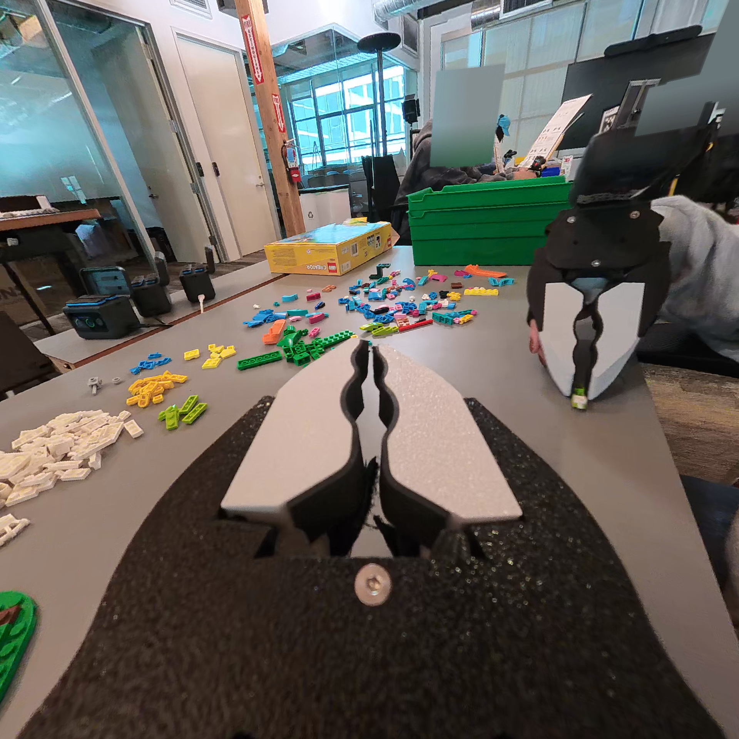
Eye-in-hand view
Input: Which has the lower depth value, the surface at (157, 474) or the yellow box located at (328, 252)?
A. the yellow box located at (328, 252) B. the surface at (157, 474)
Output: B. the surface at (157, 474)
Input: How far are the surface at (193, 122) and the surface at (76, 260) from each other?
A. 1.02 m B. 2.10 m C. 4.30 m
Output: B. 2.10 m
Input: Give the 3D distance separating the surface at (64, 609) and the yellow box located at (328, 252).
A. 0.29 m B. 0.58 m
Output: B. 0.58 m
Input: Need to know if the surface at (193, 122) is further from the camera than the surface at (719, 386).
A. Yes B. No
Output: A. Yes
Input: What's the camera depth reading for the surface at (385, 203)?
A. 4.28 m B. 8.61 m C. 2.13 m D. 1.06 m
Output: C. 2.13 m
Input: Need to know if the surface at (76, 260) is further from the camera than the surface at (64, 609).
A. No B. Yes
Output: B. Yes
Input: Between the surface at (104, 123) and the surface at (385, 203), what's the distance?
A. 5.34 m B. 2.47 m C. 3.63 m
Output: C. 3.63 m
